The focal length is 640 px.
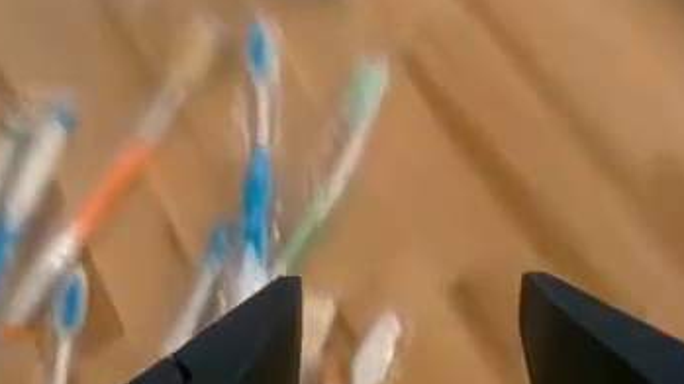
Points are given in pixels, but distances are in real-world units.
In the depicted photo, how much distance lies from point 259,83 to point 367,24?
0.060 metres

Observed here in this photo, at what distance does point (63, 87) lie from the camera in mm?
337

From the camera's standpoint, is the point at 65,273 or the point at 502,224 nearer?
the point at 502,224

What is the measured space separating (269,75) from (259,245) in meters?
0.085

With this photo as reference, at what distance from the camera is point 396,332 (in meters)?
0.268

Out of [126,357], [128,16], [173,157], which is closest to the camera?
[126,357]

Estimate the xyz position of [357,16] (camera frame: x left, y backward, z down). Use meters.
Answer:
(-0.008, -0.313, -0.087)

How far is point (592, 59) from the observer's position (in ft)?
0.923

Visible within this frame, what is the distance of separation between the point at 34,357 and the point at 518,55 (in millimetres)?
265

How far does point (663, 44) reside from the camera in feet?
0.905

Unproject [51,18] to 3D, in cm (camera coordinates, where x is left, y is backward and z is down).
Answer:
(15.9, -35.1, -9.5)

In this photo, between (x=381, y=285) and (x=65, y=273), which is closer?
(x=381, y=285)

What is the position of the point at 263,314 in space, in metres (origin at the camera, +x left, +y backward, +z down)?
(0.011, -0.087, 0.017)

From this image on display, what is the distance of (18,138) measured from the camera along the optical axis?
0.334 m

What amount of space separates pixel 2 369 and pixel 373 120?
0.687 feet

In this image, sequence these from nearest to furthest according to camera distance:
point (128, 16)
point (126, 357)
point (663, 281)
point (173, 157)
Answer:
point (663, 281) < point (126, 357) < point (173, 157) < point (128, 16)

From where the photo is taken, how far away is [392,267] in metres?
0.275

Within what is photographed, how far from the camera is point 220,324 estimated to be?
84mm

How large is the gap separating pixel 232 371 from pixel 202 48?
0.914 ft

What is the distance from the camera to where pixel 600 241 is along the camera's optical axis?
0.853ft

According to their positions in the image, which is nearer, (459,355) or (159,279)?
(459,355)

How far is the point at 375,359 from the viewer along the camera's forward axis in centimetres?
26.6

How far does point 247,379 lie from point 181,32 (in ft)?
0.951
